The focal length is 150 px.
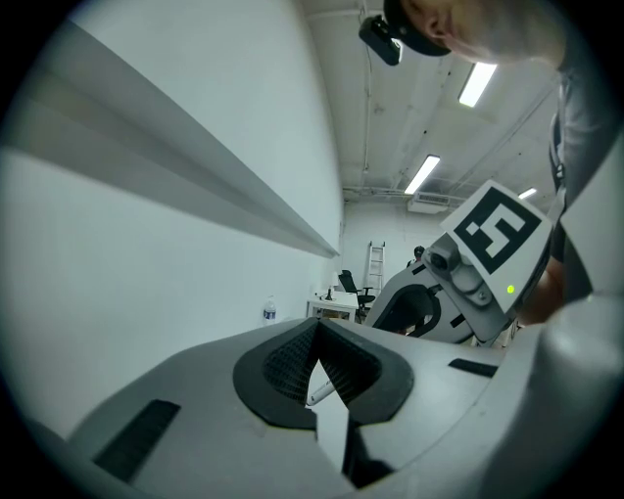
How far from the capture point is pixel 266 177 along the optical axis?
1.381 feet

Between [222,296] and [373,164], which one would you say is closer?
[222,296]

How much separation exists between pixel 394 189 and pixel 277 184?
365.3cm

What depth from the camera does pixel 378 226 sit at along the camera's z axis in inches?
159.23

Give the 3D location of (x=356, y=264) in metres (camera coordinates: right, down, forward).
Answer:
(1.242, 0.430, 4.055)

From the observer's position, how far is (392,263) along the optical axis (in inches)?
150.78

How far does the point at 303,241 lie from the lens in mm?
1324

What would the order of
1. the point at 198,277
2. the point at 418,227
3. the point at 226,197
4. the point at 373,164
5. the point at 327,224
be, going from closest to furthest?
the point at 198,277, the point at 226,197, the point at 327,224, the point at 373,164, the point at 418,227

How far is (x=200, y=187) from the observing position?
346mm

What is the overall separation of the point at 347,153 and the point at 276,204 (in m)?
2.19

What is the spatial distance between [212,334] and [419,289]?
1.984 ft

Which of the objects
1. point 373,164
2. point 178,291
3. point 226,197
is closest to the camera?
point 178,291

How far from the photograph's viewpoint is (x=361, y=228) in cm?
414.0

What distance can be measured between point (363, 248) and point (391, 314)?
415.2 cm

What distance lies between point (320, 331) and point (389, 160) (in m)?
3.15

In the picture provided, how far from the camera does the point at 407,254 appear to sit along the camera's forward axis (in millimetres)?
3771

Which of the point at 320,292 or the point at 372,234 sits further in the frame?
the point at 372,234

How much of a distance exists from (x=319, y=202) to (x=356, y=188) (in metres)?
2.63

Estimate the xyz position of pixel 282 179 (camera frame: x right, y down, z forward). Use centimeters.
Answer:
(-11.1, -26.4, 52.1)

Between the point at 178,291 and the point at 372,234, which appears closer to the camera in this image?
the point at 178,291

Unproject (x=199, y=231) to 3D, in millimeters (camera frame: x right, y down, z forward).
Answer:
(-329, -53, 370)

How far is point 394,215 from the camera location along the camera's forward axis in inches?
156.60

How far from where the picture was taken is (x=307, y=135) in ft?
2.35
